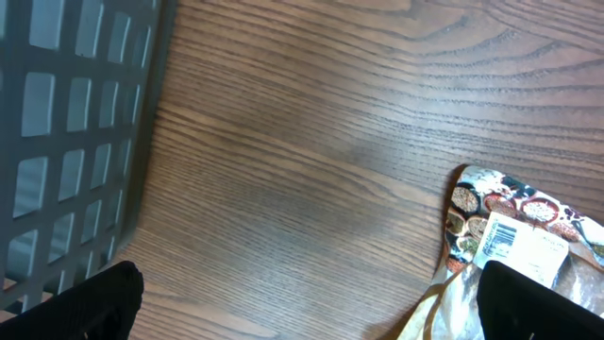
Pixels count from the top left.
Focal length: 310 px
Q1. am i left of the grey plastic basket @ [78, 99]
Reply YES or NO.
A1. NO

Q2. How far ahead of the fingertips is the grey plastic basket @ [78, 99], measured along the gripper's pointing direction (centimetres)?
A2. 7.6 cm

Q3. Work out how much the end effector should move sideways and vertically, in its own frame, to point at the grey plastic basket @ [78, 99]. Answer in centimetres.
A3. left by 10.9 cm; up by 3.9 cm

